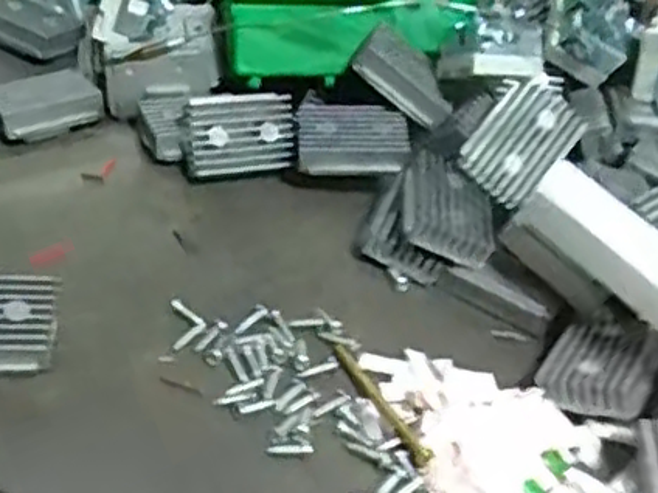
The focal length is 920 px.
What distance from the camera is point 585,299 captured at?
34.8cm

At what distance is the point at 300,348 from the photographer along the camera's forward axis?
321mm

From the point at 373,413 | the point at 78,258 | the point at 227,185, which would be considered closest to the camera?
the point at 373,413

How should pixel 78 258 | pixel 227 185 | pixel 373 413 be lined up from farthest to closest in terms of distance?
1. pixel 227 185
2. pixel 78 258
3. pixel 373 413

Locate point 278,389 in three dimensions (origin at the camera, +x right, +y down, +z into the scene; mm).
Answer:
(-17, 48, 306)

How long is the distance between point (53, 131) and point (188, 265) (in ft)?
0.317

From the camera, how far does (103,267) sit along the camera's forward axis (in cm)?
33.5

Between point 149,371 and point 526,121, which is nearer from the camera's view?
point 149,371

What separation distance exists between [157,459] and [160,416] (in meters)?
0.018

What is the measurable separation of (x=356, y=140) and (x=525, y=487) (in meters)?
0.159

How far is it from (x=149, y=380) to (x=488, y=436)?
0.369 feet

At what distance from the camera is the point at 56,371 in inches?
11.66

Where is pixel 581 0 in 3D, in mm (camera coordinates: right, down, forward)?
(109, -107, 403)

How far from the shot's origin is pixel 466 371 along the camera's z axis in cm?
32.5

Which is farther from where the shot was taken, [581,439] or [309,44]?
[309,44]

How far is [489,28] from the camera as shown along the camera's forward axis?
0.369 m

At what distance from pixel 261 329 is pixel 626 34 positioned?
0.691 feet

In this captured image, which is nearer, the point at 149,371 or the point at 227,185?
the point at 149,371

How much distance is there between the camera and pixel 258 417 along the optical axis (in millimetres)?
299

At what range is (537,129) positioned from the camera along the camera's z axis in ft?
1.206

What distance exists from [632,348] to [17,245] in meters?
0.225

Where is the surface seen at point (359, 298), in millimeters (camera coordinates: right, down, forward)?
(11, 20, 348)

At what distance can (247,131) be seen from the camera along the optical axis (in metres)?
0.385
